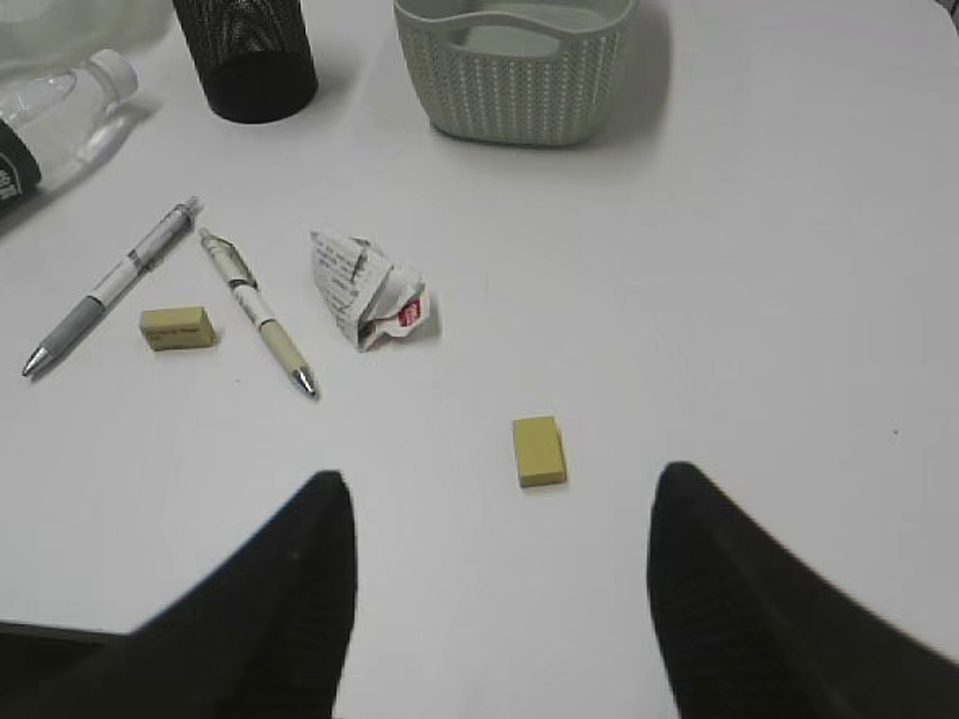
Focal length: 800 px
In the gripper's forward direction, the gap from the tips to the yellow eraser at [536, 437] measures 23.2 cm.
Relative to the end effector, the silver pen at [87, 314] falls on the left.
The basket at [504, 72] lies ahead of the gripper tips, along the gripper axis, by 40.7 cm.
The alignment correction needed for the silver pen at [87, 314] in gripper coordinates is 22.2 cm to the left and 8.6 cm down.
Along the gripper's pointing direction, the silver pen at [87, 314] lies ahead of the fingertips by 31.8 cm.
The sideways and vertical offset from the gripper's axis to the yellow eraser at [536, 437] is 1.9 cm to the right and 11.7 cm down.
